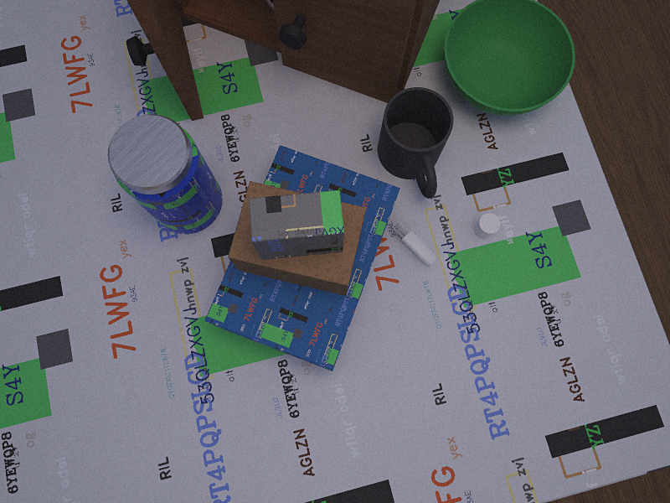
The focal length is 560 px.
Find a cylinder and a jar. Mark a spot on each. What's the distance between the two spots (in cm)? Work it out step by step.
Cylinder: pixel (487, 225), depth ≈ 58.8 cm
Jar: pixel (165, 173), depth ≈ 47.4 cm
Difference in the image plane ≈ 30.4 cm
Depth difference = 58.8 - 47.4 = 11.4 cm
Straight-line distance = √(difference in the image plane² + depth difference²) = √(30.4² + 11.4²) = 32.5 cm
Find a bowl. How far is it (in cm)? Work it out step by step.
Pixel: (508, 55)
Edge pixels: (445, 57), (574, 57)
Apparent size = 574 - 445 = 129 px
Real size ≈ 13.6 cm
Distance from the camera = focal length · real size / apparent size = 560 · 13.6 / 129 = 59.0 cm
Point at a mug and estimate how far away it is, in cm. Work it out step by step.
Pixel: (414, 129)
Edge pixels: (403, 178), (426, 88)
Apparent size = √((426 - 403)² + (178 - 88)²) = 93 px
Real size ≈ 9.7 cm
Distance from the camera = focal length · real size / apparent size = 560 · 9.7 / 93 = 58.4 cm
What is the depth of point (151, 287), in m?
0.596
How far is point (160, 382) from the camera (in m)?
0.575
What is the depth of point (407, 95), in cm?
57.4
